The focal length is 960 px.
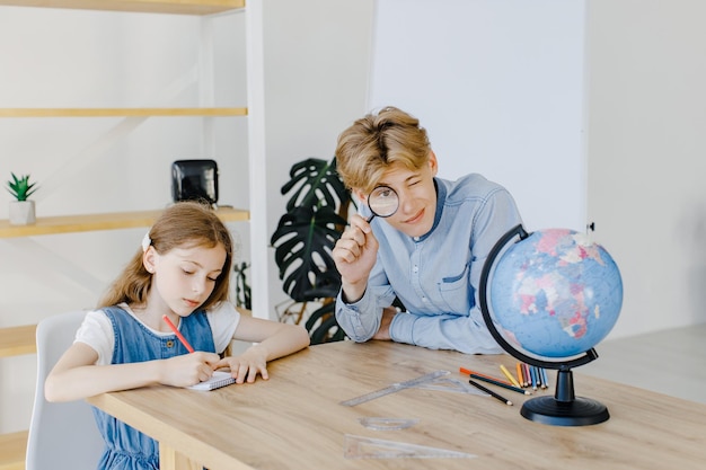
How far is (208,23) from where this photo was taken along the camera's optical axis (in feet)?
11.6

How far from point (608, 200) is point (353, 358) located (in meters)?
3.76

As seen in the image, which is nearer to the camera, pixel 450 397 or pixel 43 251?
pixel 450 397

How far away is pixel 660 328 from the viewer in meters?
5.77

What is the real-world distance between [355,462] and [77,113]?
1.98 metres

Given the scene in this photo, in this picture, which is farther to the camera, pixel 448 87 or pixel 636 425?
pixel 448 87

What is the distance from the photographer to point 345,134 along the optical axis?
6.81ft

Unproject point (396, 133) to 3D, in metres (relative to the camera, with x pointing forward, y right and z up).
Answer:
(2.03, 0.09, 0.21)

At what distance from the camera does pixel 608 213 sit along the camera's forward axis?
5.44 meters

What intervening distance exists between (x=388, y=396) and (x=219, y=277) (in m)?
0.61

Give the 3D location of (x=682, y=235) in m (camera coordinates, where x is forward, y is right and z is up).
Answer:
(5.86, 2.02, 0.00)

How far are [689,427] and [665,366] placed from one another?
3502mm

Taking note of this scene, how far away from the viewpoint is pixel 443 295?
212 cm

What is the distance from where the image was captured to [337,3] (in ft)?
14.0

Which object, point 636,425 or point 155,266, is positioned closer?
point 636,425

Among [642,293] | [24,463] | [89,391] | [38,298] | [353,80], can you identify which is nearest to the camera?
[89,391]

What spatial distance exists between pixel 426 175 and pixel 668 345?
3.74m

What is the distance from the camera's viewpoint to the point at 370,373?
1866mm

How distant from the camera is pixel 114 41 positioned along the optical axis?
11.6 feet

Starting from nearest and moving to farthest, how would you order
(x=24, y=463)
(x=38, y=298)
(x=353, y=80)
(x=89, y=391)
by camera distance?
(x=89, y=391) < (x=24, y=463) < (x=38, y=298) < (x=353, y=80)

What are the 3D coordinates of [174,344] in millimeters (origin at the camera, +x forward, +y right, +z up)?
(2084, -388, -238)

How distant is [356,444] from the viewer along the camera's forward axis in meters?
1.44

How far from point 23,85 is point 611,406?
2476mm
